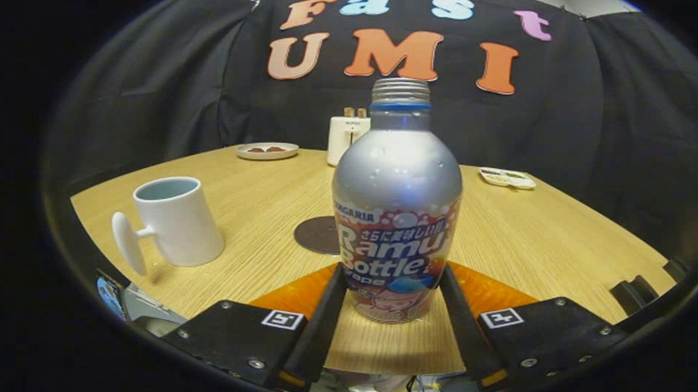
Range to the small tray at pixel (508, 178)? 497 mm
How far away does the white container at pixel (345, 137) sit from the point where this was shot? 547 mm
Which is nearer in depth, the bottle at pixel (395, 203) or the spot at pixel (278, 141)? the bottle at pixel (395, 203)
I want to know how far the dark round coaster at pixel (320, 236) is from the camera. 271 mm
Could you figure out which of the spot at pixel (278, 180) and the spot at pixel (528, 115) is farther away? the spot at pixel (528, 115)
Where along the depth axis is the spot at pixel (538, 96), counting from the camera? 591 mm
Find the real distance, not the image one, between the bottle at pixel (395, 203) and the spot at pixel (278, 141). 934 mm
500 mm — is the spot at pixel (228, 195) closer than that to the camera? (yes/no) yes
